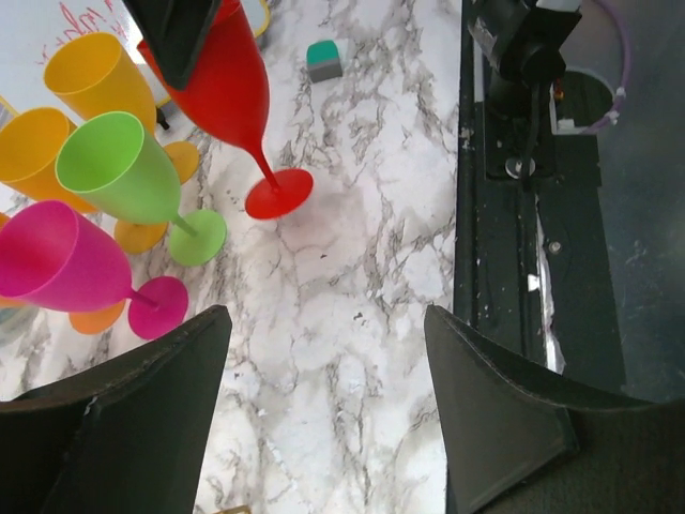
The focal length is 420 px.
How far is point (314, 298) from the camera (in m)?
0.444
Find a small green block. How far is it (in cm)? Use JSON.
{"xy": [324, 50], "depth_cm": 55.7}
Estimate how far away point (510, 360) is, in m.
0.094
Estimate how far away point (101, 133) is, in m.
0.380
